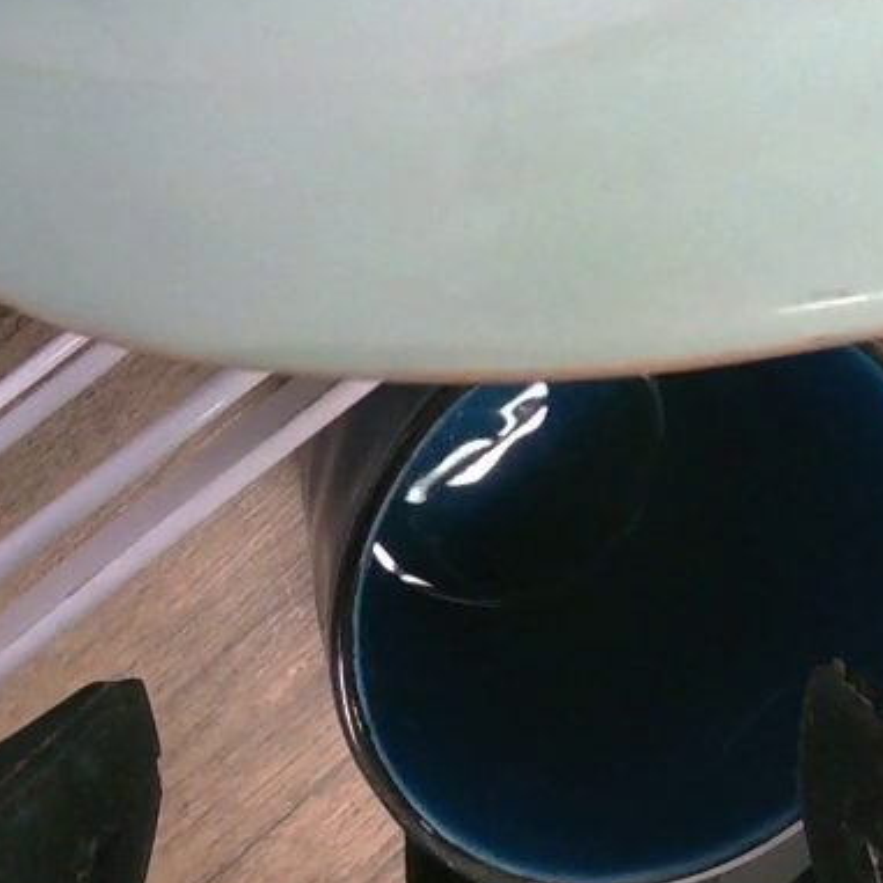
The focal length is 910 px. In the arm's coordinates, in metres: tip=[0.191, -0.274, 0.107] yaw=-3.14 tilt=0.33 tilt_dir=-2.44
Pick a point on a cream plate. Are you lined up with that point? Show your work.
Cream plate: at (362, 103)
Going straight down, the gripper lands at: (355, 462)
Gap right in the image ≈ -0.015 m
Gap up in the image ≈ 0.060 m
Image right, in the arm's axes = (cos(yaw), sin(yaw)) = (cos(-3.14), sin(-3.14)) = (-1.000, -0.002)
Image up, in the arm's axes = (-sin(yaw), cos(yaw)) = (0.002, -1.000)
Move = gap right × image right + gap up × image up = -0.015 × (-1.000, -0.002) + 0.060 × (0.002, -1.000) = (0.015, -0.060) m
New position = tip + move = (0.191, -0.274) + (0.015, -0.060) = (0.206, -0.334) m
Length of the move = √(0.015² + (-0.060)²) = 0.062 m
Lined up (within 0.02 m)? 0.062 ≥ 0.02, so no
